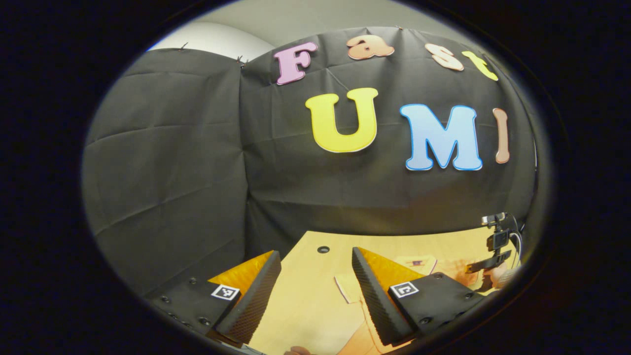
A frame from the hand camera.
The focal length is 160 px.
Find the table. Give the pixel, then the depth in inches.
(305, 295), 15.2 in
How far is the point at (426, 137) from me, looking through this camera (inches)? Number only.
22.9
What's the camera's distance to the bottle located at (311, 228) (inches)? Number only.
No bottle visible
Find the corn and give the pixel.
No corn visible
